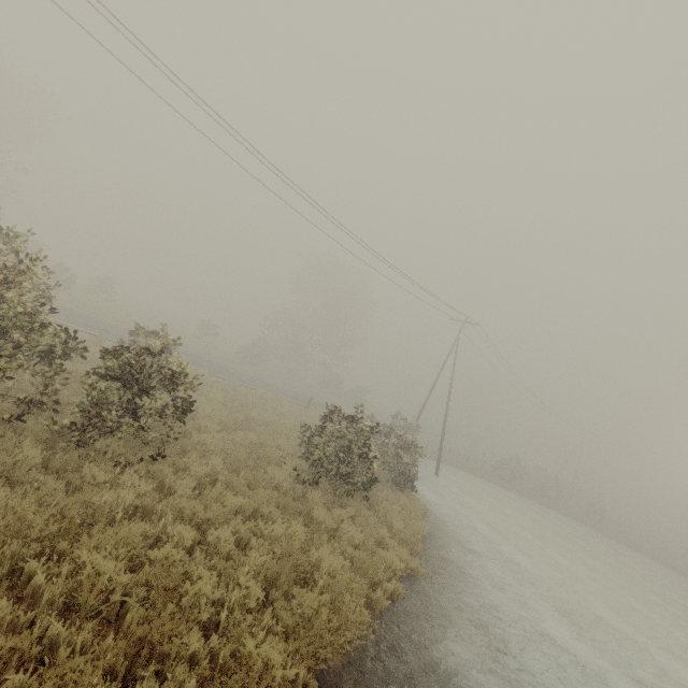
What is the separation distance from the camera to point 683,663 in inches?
467

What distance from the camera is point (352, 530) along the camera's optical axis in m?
8.24

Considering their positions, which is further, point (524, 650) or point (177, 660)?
point (524, 650)

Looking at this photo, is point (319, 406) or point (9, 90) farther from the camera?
point (9, 90)

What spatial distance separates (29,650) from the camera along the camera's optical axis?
3133mm

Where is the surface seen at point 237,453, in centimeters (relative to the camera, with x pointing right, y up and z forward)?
(-313, -319, 1006)

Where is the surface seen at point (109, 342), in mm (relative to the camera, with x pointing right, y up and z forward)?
(-12333, 85, 18062)

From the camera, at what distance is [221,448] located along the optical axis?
35.3ft

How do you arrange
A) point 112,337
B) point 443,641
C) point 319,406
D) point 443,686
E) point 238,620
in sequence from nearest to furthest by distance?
1. point 238,620
2. point 443,686
3. point 443,641
4. point 112,337
5. point 319,406

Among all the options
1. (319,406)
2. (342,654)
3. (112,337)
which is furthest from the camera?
(319,406)

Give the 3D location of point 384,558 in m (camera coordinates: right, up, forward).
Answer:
(0.93, -4.94, 7.92)

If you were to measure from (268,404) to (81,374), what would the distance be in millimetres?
10467

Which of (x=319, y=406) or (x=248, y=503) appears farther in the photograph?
(x=319, y=406)

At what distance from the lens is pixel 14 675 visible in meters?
2.90

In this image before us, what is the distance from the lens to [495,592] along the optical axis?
9938mm

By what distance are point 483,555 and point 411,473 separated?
374 cm

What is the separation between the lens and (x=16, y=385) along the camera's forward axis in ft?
27.1

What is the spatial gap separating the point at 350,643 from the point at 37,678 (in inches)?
162

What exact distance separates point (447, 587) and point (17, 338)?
11022 millimetres
